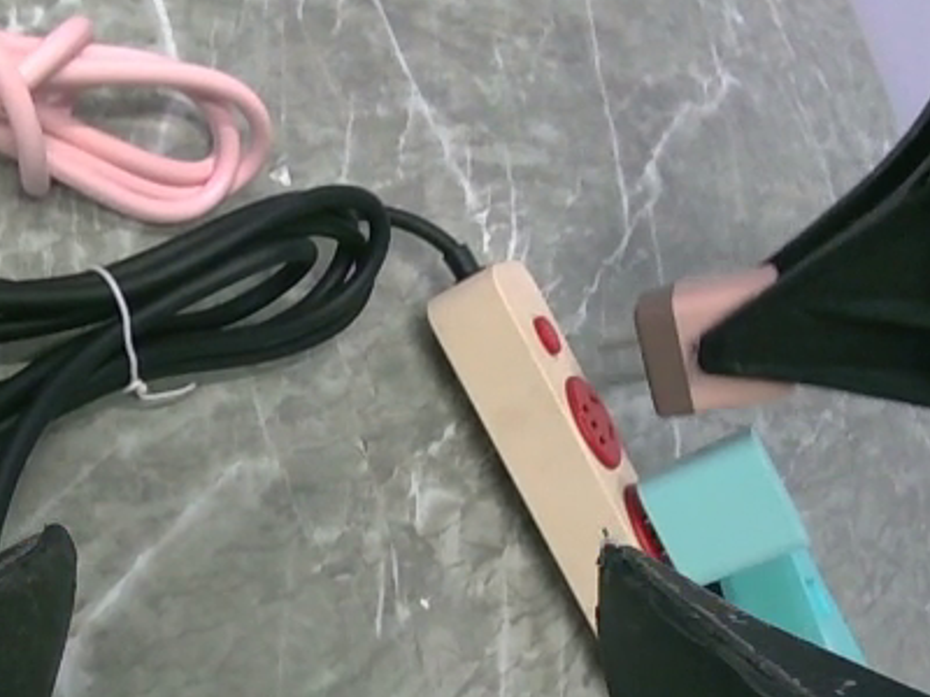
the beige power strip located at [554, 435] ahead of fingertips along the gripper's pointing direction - 12 centimeters
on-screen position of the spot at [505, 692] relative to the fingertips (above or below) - below
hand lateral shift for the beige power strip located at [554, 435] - 7 centimeters right
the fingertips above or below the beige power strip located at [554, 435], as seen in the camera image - below
